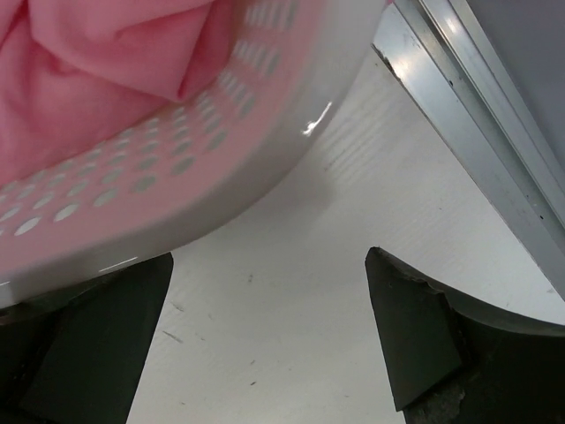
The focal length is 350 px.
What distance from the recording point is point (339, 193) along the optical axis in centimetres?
17.6

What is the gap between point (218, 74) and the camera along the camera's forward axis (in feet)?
0.463

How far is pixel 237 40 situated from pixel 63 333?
117 mm

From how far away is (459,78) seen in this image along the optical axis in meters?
0.156

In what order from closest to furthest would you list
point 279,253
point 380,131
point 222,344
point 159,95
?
point 159,95, point 380,131, point 279,253, point 222,344

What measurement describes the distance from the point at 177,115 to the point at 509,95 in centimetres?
15.4

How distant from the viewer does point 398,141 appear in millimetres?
167

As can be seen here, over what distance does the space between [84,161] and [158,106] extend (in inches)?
1.51

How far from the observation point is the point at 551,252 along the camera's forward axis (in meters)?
0.219

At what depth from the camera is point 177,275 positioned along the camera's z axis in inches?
7.36

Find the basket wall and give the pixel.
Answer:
(177, 177)

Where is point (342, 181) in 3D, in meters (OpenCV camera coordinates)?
(0.030, -0.018, 0.173)

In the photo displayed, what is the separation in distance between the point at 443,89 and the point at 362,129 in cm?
4.1

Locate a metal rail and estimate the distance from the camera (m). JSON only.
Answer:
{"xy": [494, 150], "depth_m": 0.177}

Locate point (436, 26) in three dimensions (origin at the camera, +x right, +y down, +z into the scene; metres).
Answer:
(0.065, -0.080, 0.144)

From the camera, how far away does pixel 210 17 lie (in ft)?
0.430

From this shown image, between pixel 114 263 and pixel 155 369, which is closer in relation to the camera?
pixel 114 263

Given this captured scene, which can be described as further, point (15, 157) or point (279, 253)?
point (279, 253)

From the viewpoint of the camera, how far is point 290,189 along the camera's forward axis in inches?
6.75
